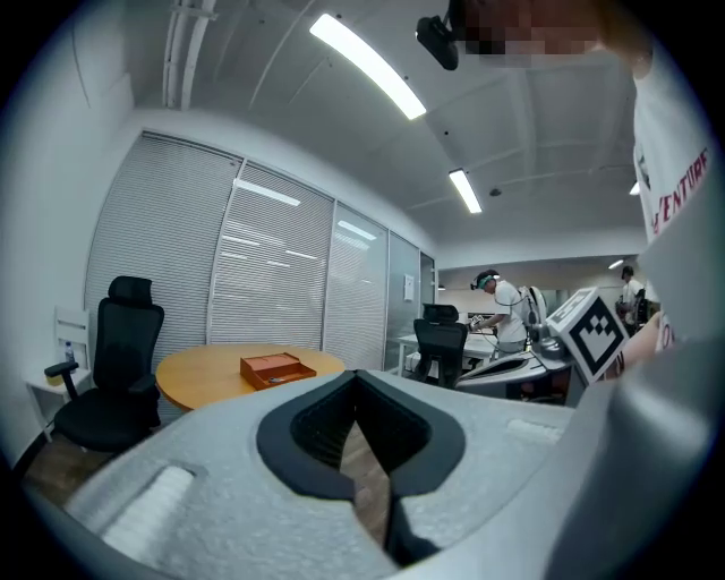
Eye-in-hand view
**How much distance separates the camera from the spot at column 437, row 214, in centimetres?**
about 366.8 cm

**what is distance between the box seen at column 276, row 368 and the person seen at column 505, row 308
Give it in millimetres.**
about 1996 mm

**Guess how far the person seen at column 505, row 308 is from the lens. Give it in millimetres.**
about 1429 mm

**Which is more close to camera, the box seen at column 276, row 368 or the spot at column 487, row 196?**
the box seen at column 276, row 368

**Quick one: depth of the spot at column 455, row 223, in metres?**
about 3.914 m

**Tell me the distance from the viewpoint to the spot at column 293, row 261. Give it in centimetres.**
about 158.9 cm

